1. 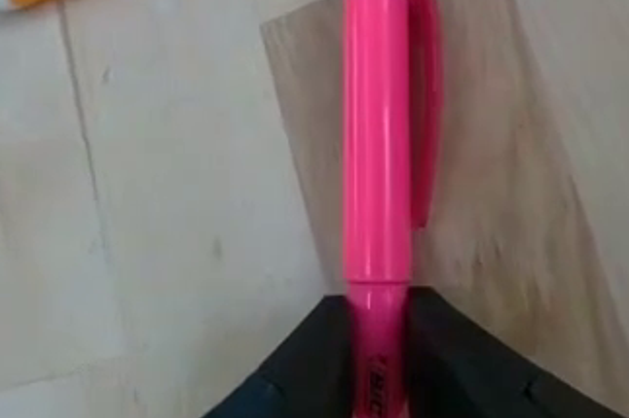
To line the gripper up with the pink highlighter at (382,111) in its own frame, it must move 1.5 in up.
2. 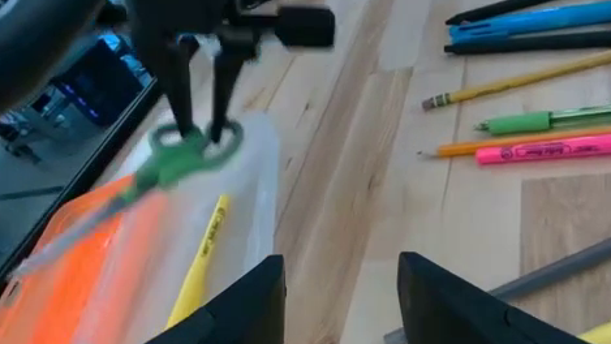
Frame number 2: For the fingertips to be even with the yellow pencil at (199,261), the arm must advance 7.1 in.
